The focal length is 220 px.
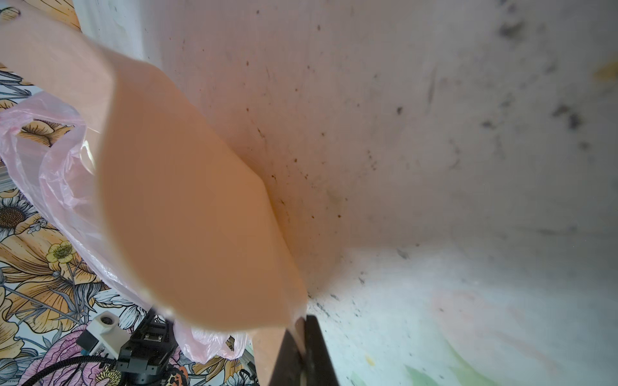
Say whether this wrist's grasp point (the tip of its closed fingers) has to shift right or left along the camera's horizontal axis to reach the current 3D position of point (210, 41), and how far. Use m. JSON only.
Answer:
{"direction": "left", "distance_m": 0.052}

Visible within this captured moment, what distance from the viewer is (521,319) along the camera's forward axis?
0.070m

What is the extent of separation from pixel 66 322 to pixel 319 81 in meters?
0.907

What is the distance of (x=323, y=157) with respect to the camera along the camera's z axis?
101 millimetres

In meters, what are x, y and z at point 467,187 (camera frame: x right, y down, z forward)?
(0.050, -0.005, 0.065)

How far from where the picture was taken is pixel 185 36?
5.64 inches

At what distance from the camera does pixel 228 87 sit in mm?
132

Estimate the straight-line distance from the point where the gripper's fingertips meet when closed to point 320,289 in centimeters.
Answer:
6.2

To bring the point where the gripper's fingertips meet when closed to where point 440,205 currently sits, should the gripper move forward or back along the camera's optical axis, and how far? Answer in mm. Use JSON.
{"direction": "back", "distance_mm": 21}

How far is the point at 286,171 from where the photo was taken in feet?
0.414

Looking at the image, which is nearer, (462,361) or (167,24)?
(462,361)

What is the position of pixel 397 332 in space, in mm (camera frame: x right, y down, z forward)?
(50, 64, 115)

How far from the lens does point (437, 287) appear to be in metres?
0.087

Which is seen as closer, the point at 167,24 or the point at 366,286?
the point at 366,286

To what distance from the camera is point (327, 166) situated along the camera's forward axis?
0.335ft

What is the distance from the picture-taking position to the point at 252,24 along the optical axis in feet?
0.322

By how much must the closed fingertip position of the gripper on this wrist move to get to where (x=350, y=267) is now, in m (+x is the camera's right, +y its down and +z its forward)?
(0.028, -0.017, 0.027)

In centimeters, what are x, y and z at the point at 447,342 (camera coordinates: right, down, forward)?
(6.3, 5.6, 9.4)

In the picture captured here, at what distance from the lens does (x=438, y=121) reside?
0.064m

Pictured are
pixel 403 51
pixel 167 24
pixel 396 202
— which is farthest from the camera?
pixel 167 24

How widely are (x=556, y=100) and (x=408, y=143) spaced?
3.2 cm

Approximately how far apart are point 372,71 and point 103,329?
511 mm

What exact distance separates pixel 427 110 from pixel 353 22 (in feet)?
0.115

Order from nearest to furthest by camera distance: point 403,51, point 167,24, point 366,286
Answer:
point 403,51, point 366,286, point 167,24

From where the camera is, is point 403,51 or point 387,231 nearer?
point 403,51

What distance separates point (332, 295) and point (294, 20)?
0.463 ft

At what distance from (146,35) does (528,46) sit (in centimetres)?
25.3
